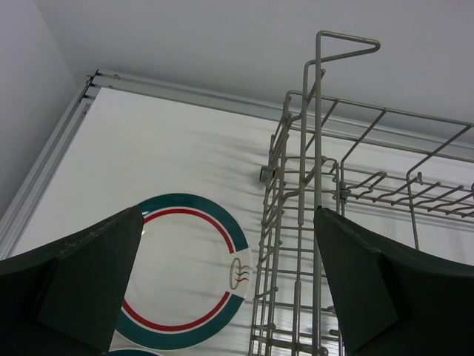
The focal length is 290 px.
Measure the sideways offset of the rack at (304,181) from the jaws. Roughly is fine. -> right by 6cm
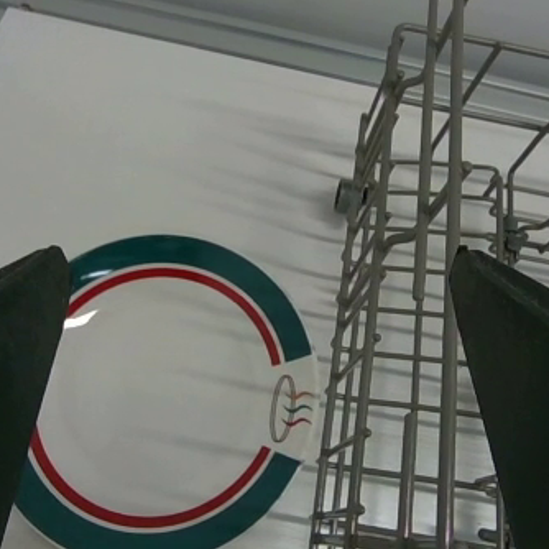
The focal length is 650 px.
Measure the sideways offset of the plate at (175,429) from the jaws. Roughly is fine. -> left by 6cm
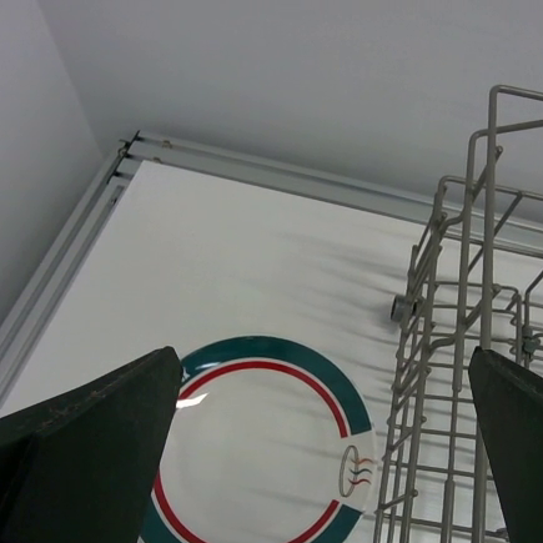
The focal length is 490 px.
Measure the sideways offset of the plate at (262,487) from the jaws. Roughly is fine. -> left by 6cm
